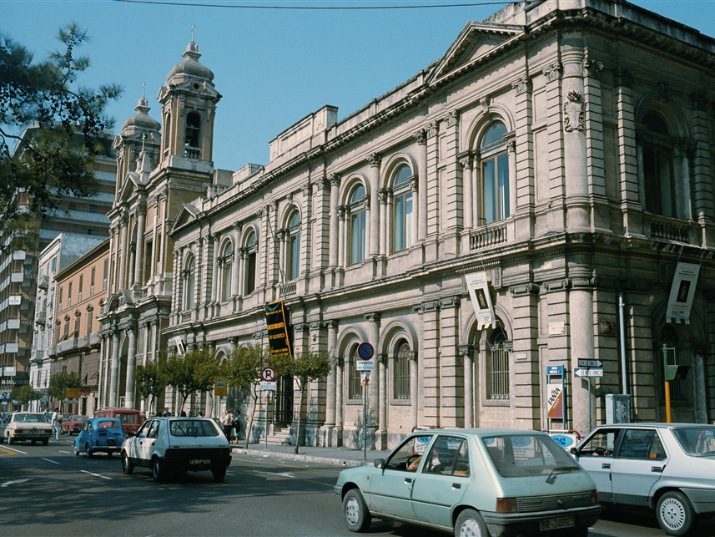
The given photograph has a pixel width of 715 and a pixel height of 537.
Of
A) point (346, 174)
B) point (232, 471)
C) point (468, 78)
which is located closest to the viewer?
point (232, 471)

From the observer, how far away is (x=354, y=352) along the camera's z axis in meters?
32.3

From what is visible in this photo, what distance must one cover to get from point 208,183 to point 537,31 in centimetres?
3748

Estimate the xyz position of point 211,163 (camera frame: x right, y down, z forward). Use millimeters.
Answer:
(-11149, -8027, 57800)

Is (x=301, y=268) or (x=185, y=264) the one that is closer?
(x=301, y=268)

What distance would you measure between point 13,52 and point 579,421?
16.5 m

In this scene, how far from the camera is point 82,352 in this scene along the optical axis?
7864 cm

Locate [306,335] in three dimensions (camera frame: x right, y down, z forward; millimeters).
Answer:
(-2353, 3084, 34955)

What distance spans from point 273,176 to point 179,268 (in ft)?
51.8

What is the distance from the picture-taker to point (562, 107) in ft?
73.6

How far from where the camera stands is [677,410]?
2259 cm

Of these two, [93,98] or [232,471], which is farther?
[232,471]

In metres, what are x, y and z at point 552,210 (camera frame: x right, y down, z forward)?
(5.71, -1.71, 22.08)

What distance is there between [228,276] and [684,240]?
93.5 feet

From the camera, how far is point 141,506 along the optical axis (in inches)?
527

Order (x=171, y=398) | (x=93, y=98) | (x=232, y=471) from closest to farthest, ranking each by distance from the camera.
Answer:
(x=93, y=98) → (x=232, y=471) → (x=171, y=398)

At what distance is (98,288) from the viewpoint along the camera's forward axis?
75.7m

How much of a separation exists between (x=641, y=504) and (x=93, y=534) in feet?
26.4

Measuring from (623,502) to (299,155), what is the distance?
27.2 m

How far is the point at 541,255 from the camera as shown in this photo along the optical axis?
22321 millimetres

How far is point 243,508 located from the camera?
42.8 ft

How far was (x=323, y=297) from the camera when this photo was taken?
1330 inches

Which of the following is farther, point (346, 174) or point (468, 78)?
point (346, 174)
